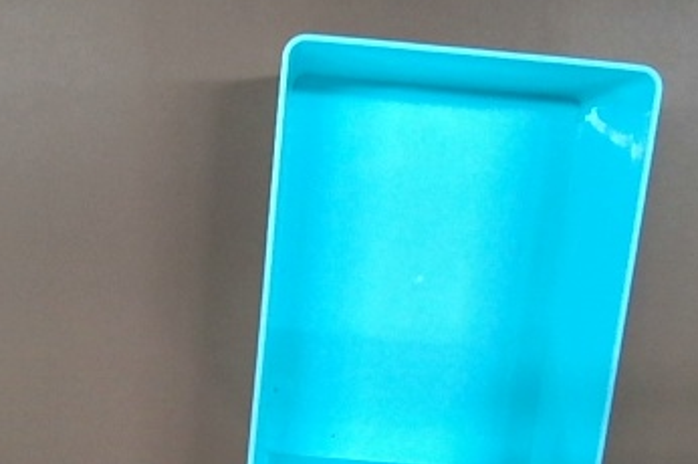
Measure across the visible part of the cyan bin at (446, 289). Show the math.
True span ~ 26.0 cm
Edge pixels: (266, 273), (627, 307)
Apparent span = sqrt((627 - 266)**2 + (307 - 273)**2) = 363 px
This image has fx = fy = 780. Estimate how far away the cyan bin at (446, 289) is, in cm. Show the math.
Distance from the camera = focal length * true span / apparent span = 780 * 26.0 / 363 = 55.9 cm
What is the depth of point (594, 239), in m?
0.56
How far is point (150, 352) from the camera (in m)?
0.62
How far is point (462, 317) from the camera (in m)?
0.62
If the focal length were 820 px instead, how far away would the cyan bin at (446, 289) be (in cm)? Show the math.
Distance from the camera = focal length * true span / apparent span = 820 * 26.0 / 363 = 58.7 cm
